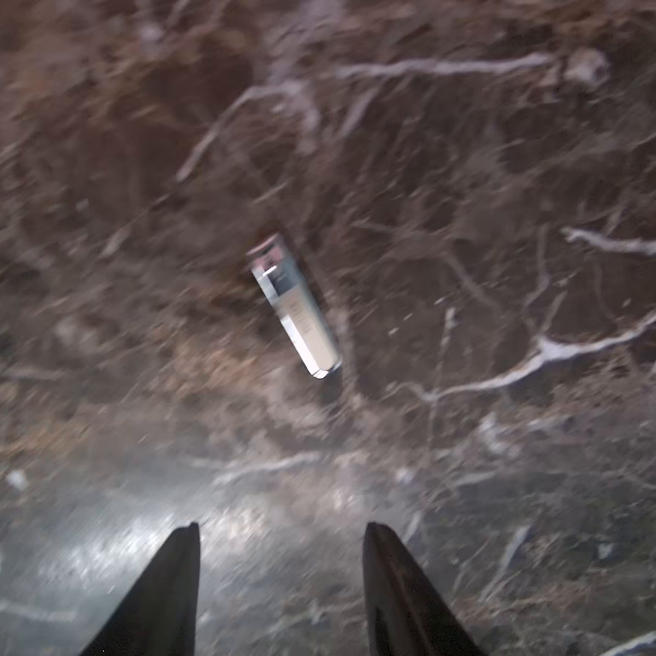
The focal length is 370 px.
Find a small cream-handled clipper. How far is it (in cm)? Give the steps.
Location: (275, 269)
Endpoints: (260, 244), (332, 370)
Size in pixels = sqrt((332 - 260)**2 + (370 - 244)**2) = 145 px
Real size ~ 5.6 cm
Distance from the camera = focal length * real size / size in pixels = 370 * 5.6 / 145 = 14.3 cm
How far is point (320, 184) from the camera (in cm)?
14.0
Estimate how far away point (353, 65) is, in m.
0.133
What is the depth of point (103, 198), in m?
0.137
